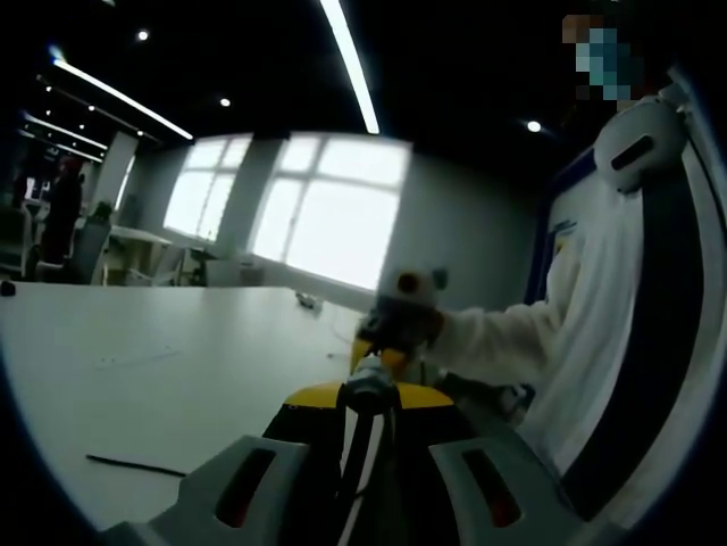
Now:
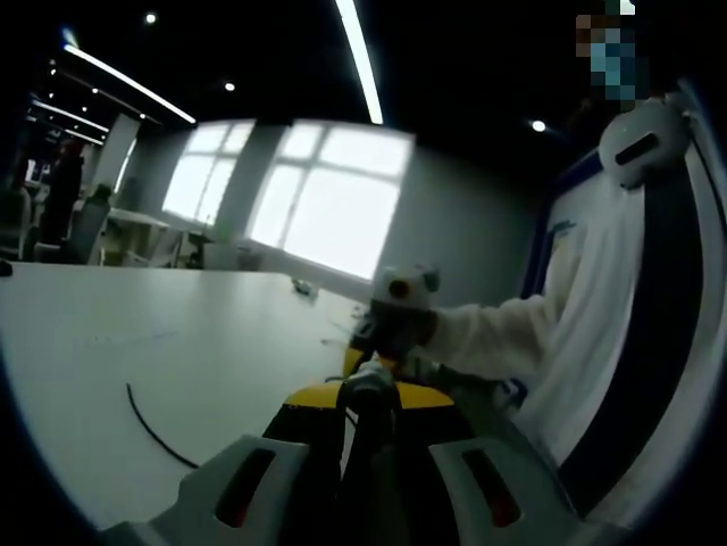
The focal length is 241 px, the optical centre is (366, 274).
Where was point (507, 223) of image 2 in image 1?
[507, 226]
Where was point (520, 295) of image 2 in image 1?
[524, 300]
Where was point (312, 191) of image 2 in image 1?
[313, 204]
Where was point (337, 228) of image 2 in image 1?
[339, 239]
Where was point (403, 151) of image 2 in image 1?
[401, 160]
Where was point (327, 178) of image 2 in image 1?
[327, 189]
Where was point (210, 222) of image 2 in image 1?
[212, 238]
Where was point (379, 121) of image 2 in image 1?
[376, 129]
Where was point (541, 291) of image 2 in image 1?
[544, 297]
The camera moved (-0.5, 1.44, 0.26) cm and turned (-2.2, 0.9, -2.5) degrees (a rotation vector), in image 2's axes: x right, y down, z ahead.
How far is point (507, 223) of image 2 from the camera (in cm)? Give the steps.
Match in image 1: (507, 226)
Lens distortion: too large to triangulate
Depth by eye ≈ 221.1 cm
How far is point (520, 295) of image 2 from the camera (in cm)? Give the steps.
Match in image 1: (524, 300)
Lens distortion: too large to triangulate
Depth by eye ≈ 213.5 cm
